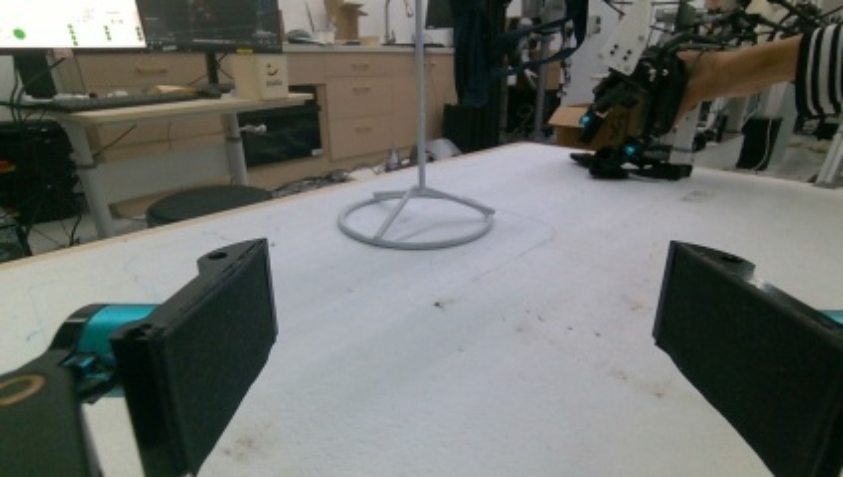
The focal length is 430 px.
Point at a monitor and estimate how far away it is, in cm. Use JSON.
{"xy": [187, 24], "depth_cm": 161.1}
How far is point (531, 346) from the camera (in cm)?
21.9
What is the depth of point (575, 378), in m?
0.197
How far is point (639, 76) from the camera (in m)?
0.502
